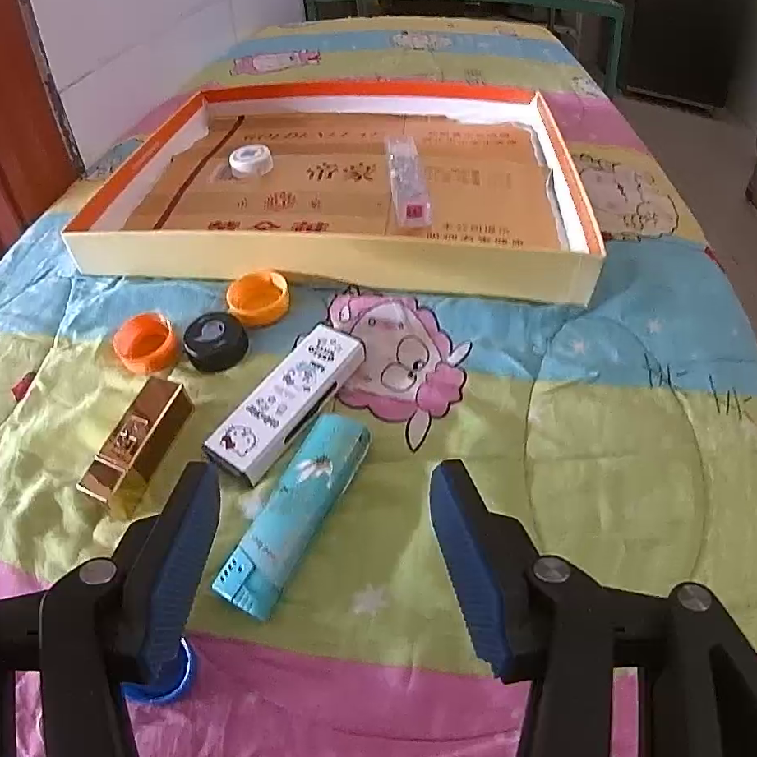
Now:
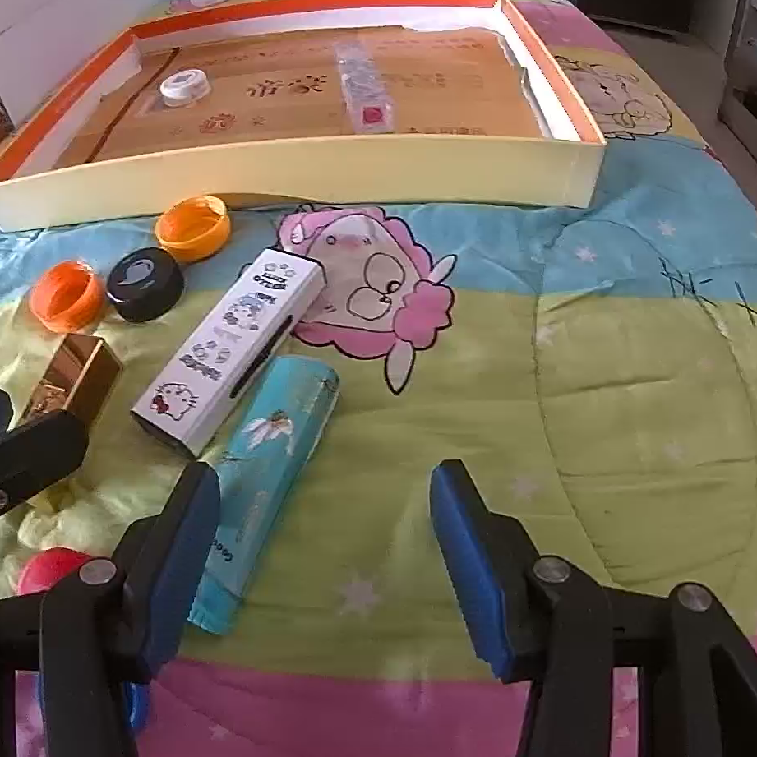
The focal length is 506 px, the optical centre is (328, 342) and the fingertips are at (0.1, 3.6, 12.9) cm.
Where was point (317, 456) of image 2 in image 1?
[348, 492]
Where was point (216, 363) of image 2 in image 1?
[275, 414]
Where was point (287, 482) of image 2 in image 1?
[324, 509]
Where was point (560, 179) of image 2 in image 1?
[565, 282]
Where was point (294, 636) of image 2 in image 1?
[317, 627]
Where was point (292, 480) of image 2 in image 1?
[328, 509]
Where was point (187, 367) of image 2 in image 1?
[251, 415]
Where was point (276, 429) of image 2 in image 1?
[319, 469]
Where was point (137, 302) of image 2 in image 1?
[210, 358]
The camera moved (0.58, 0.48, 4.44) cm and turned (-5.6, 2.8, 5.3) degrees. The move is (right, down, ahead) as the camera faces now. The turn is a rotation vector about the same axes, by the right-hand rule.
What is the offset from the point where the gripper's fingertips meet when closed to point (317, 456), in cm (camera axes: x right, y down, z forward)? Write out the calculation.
Same point in image 1: (348, 492)
Lens distortion: too large to triangulate
Depth by eye ≈ 14.2 cm
Right of the camera = (x − centre x) × depth ÷ focal length = (317 − 328) × 14.2 ÷ 506 = -0.3 cm
Down from the camera = (y − centre y) × depth ÷ focal length = (456 − 342) × 14.2 ÷ 506 = 3.2 cm
Offset = (right, down, depth) − fingertips = (-0.3, 3.2, 14.2) − (0.1, 3.6, 12.9) = (-0.4, -0.4, 1.3) cm
Is that point where the fingertips would close? maybe
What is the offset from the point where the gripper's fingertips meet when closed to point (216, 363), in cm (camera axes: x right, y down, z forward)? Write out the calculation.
Same point in image 1: (275, 414)
Lens distortion: small
With the camera's turn undone = (275, 414) rotated by (5.6, -2.8, -5.3) degrees = (255, 370)
Disparity in x = 255 − 216 = 39 px
Pixels from centre = 255 − 328 = -73 px
Depth = (focal length × move right − pixels from centre × move ahead) ÷ disparity = (506 × 0.58 − (-73) × 4.44) ÷ 39 = (293.48 − (-324.12)) ÷ 39 = 617.6 ÷ 39 = 15.8 cm
Right of the camera = (x − centre x) × depth ÷ focal length = (216 − 328) × 15.8 ÷ 506 = -3.5 cm
Down from the camera = (y − centre y) × depth ÷ focal length = (363 − 342) × 15.8 ÷ 506 = 0.7 cm
Offset = (right, down, depth) − fingertips = (-3.5, 0.7, 15.8) − (0.1, 3.6, 12.9) = (-3.6, -2.9, 2.9) cm
Is that point where the fingertips would close? no
